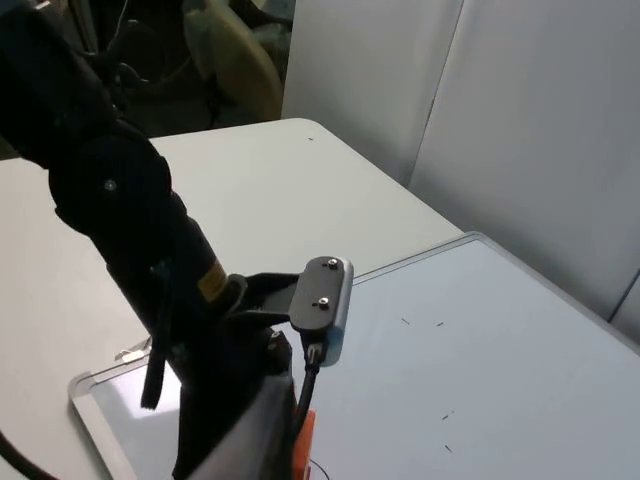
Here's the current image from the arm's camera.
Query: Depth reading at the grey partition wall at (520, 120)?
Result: Somewhere near 85 cm.
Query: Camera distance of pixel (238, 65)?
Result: Its depth is about 205 cm.
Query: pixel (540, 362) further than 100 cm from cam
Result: No.
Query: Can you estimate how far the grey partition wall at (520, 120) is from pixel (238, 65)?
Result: That's roughly 140 cm.
